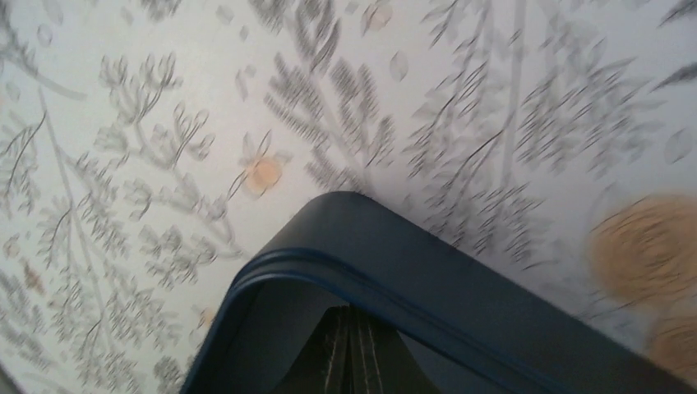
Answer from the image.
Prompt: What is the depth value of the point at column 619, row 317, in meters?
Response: 0.13 meters

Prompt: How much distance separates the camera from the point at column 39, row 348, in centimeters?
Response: 19 centimeters

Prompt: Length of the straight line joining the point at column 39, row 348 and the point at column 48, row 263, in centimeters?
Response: 6 centimeters

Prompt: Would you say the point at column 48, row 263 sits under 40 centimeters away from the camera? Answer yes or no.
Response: yes

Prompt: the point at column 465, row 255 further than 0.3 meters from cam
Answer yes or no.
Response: no

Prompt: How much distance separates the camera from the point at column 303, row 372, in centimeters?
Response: 6 centimeters

